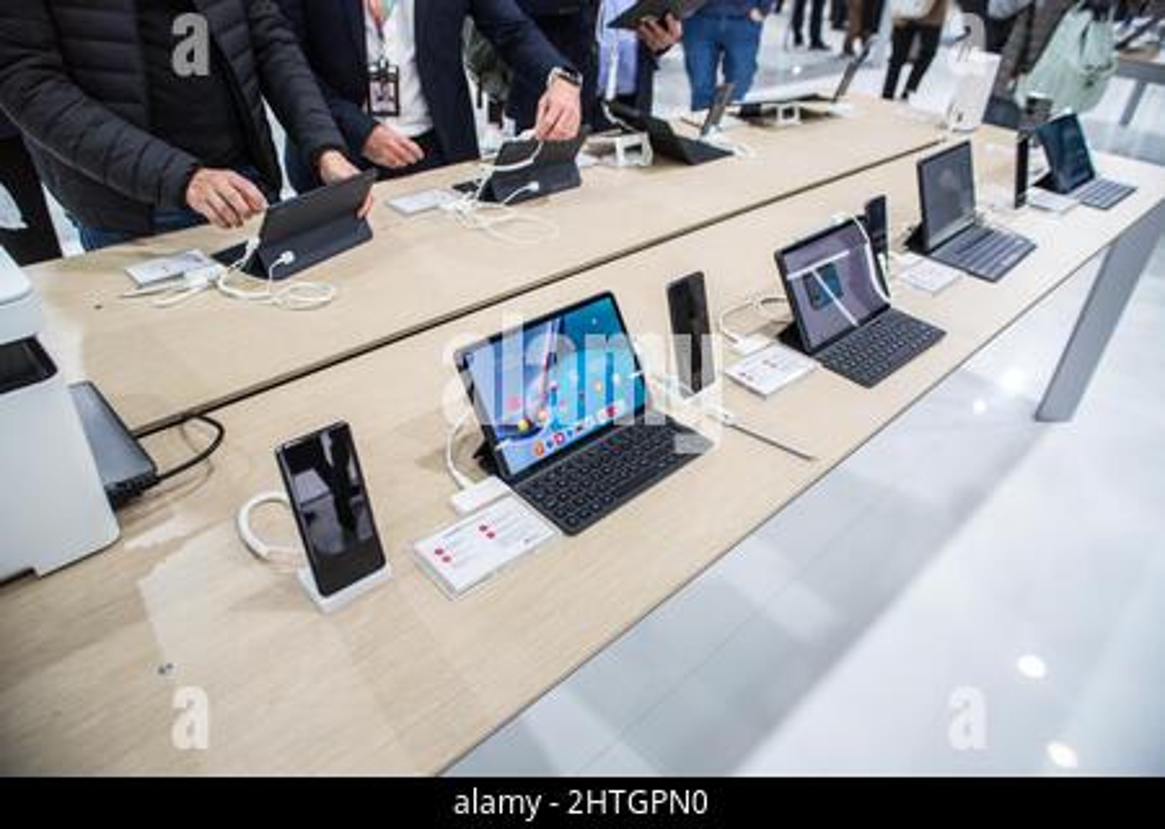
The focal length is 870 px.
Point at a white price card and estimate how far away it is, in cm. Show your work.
Position in the image: (482, 545)
Opposite edges: (425, 568), (542, 519)
Apparent span = sqrt((542 - 425)^2 + (568 - 519)^2) = 127 px
Real span ≈ 13.9 cm
Distance from the camera = focal length * real span / apparent span = 870 * 13.9 / 127 = 95.2 cm
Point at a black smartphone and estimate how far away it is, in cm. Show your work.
Position in the image: (332, 506)
Opposite edges: (314, 433), (350, 584)
Apparent span = sqrt((350 - 314)^2 + (584 - 433)^2) = 155 px
Real span ≈ 15.3 cm
Distance from the camera = focal length * real span / apparent span = 870 * 15.3 / 155 = 85.9 cm
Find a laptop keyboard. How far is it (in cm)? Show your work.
Position in the image: (609, 472)
Opposite edges: (534, 506), (697, 433)
Apparent span = sqrt((697 - 534)^2 + (506 - 433)^2) = 179 px
Real span ≈ 21.8 cm
Distance from the camera = focal length * real span / apparent span = 870 * 21.8 / 179 = 106.0 cm
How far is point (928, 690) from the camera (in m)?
1.562
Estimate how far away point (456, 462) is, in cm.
108.2
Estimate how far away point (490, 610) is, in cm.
90.0
